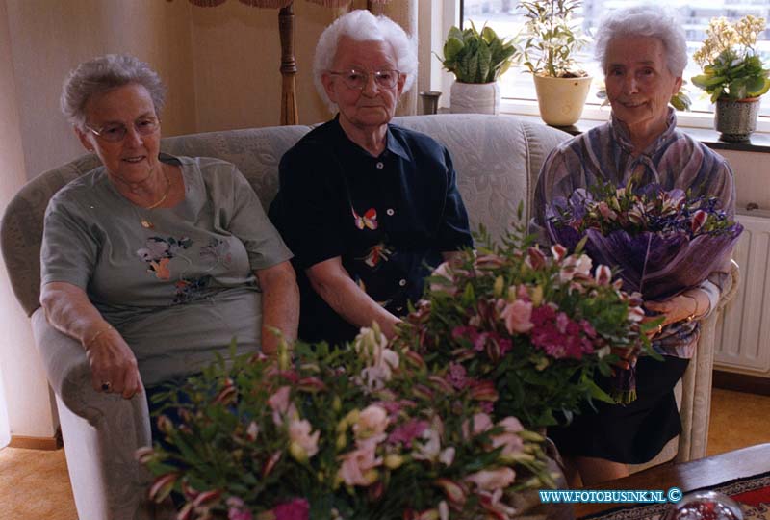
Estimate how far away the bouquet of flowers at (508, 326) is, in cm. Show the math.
Opposite edges: (431, 273), (625, 401)
Actual span ~ 32.9 cm
Apparent span = sqrt((625 - 431)**2 + (401 - 273)**2) = 232 px
Focal length ~ 860 px
Depth = focal length * actual span / apparent span = 860 * 32.9 / 232 = 122.0 cm
